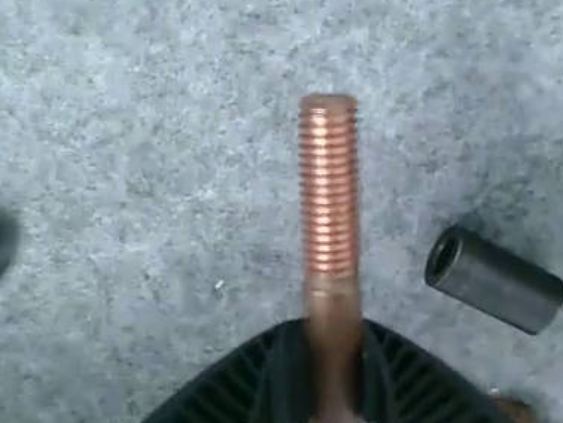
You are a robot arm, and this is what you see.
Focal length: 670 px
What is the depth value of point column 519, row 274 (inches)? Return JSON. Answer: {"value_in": 7}
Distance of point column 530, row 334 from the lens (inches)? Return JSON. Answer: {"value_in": 7}
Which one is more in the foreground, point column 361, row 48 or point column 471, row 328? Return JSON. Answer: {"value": "point column 361, row 48"}
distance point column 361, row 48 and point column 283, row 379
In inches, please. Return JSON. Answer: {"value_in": 3}
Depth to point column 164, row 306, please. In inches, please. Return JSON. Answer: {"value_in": 8}
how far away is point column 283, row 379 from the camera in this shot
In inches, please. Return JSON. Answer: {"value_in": 4}
